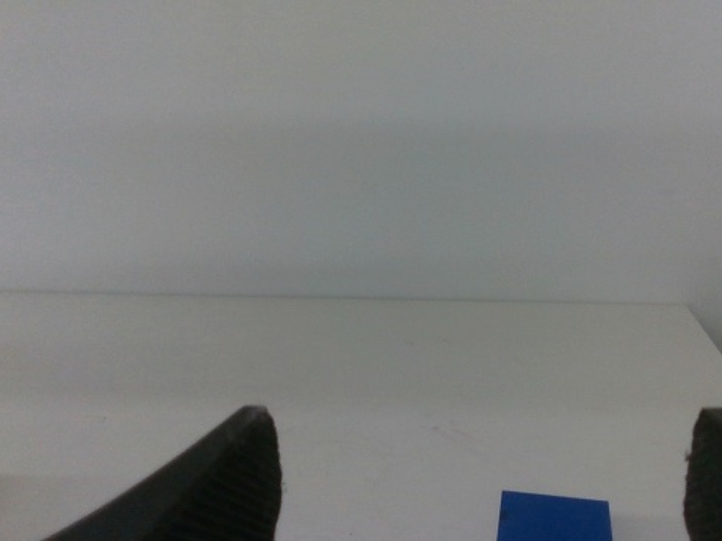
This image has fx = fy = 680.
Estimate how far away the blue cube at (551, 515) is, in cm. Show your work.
Real span ≈ 5.2 cm
Edge pixels: (500, 515), (609, 515)
Apparent span = 609 − 500 = 109 px
Depth = focal length × real span / apparent span = 680 × 5.2 / 109 = 32.4 cm
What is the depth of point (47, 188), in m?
0.649
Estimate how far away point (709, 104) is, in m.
0.593
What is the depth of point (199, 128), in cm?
62.1
